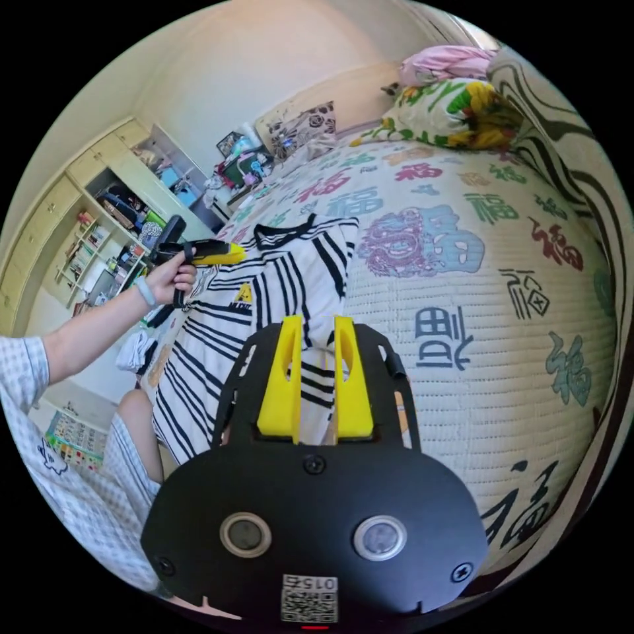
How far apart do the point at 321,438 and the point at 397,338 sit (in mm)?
137

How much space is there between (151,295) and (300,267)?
293 mm

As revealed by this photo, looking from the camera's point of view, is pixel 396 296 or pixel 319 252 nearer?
pixel 396 296

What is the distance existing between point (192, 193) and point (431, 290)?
3.538 meters

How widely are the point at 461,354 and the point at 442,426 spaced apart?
0.077 metres

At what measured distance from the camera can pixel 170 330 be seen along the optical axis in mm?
639

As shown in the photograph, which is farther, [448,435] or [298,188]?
[298,188]

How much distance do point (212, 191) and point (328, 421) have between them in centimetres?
258.0

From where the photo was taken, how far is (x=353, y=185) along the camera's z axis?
1.476 ft

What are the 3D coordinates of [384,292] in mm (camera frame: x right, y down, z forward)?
(88, -42, 236)

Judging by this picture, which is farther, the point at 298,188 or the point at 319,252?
the point at 298,188

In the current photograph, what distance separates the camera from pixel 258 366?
0.271 ft

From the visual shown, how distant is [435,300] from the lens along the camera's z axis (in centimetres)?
19.9

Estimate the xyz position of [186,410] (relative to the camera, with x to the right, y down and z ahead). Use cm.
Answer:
(-28.3, 18.6, 31.7)

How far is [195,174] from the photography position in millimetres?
1817

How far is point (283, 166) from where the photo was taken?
46.57 inches

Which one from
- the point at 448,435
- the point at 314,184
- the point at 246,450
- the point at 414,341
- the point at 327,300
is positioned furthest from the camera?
the point at 314,184

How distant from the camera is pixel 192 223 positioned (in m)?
2.246

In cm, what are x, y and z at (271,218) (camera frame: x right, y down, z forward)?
(-17.6, -39.1, 61.7)

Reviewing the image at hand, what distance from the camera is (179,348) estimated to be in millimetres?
461

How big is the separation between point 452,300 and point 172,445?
0.570 meters

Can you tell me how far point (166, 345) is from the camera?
23.36 inches

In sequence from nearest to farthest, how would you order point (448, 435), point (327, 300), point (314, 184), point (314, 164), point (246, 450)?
point (246, 450)
point (448, 435)
point (327, 300)
point (314, 184)
point (314, 164)
